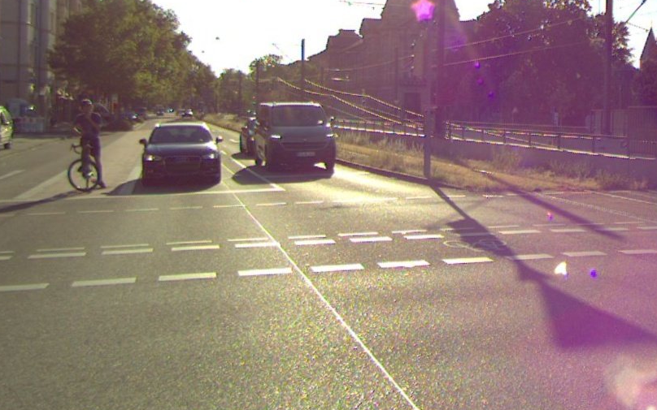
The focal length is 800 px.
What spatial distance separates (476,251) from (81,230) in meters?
5.45

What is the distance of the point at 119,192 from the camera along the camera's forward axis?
1730 centimetres

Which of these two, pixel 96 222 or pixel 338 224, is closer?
pixel 338 224

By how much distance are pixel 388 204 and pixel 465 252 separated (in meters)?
5.06

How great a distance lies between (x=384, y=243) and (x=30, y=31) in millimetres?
73535

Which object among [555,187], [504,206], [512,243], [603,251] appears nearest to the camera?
[603,251]

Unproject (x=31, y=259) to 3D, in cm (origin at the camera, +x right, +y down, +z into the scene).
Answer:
(-302, 51, 945)

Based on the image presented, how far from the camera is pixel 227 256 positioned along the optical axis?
30.1ft

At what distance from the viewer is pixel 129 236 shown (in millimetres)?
10883

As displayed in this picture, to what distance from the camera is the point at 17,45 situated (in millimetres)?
73010

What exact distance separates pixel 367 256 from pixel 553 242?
7.36ft

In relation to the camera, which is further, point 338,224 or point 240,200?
point 240,200

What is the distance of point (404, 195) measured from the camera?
15283mm

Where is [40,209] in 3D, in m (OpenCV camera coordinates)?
(-4.56, 0.01, 14.51)

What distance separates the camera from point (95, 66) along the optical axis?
245 feet

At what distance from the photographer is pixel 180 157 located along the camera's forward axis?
19.8 meters

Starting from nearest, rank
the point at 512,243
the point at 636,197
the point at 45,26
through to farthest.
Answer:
the point at 512,243 < the point at 636,197 < the point at 45,26

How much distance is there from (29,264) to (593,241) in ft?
20.0

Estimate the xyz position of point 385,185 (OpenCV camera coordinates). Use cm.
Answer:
(122, -39, 1709)

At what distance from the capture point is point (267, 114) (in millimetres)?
24472

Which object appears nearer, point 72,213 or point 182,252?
point 182,252

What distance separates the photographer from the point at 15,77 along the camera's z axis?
73256 millimetres

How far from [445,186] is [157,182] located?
6.95 metres
